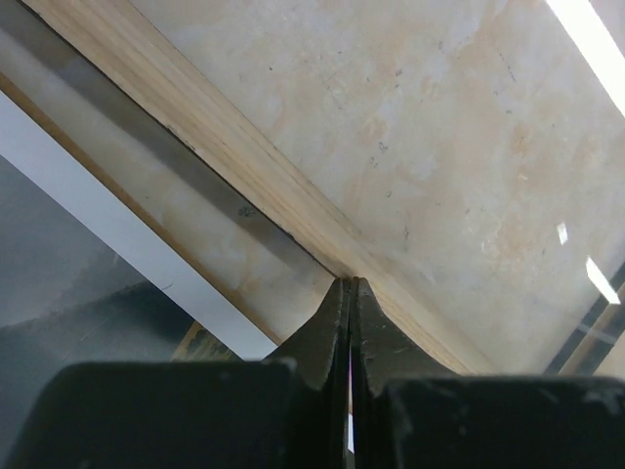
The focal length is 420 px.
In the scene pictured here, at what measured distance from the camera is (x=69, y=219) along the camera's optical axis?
0.420ft

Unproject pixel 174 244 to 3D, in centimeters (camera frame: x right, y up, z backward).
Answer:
(-4.5, -0.3, -14.3)

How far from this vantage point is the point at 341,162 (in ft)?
0.524

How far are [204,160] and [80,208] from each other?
0.038 metres

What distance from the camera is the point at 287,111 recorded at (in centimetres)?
14.8

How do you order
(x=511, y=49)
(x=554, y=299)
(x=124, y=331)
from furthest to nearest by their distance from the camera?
(x=554, y=299)
(x=511, y=49)
(x=124, y=331)

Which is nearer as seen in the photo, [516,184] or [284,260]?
[284,260]

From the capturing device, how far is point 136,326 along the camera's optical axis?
0.467 feet

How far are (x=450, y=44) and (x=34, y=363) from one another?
0.184 m

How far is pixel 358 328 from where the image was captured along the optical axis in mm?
97

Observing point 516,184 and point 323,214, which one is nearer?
point 323,214

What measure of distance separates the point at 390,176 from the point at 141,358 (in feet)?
0.367

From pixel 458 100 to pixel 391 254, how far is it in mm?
71

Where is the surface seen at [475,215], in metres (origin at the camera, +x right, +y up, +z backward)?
(0.076, 0.009, -0.190)

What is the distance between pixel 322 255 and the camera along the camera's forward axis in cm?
16.0

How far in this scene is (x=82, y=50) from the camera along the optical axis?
0.121 metres

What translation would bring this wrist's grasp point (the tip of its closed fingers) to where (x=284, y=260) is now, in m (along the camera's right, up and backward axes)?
(-0.024, 0.010, -0.012)

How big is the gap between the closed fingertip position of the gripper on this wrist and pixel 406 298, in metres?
0.047

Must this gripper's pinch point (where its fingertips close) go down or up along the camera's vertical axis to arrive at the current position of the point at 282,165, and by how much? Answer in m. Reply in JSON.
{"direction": "up", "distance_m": 0.044}

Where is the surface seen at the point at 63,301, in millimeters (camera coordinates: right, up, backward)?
(-74, -20, -133)

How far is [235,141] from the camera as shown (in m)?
0.141

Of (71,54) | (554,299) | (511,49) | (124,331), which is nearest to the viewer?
(71,54)

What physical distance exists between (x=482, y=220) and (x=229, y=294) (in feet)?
0.392

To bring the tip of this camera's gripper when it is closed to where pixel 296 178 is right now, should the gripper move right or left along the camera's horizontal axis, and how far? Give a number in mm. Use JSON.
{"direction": "left", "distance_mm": 19}

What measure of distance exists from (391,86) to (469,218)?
7.1 cm

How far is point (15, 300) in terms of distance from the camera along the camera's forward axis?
0.422 feet

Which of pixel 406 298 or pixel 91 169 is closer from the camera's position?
pixel 91 169
